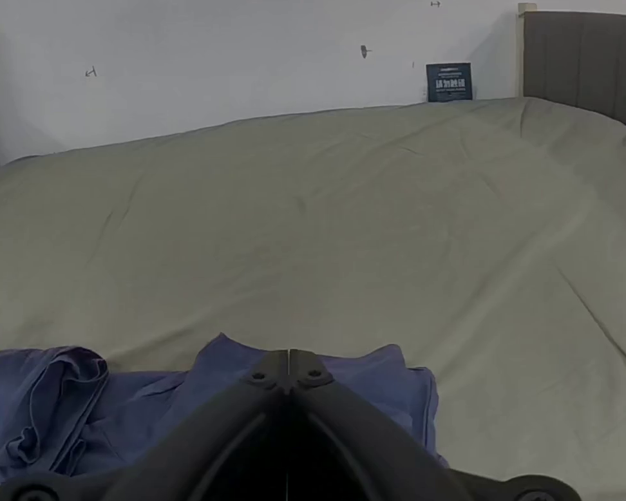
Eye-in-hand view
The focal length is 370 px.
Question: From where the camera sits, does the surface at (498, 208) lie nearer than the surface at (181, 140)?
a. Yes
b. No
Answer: a

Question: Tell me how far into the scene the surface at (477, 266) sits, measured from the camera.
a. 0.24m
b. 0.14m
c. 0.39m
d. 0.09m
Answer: c

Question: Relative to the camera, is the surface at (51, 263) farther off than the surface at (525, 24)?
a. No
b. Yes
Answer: a

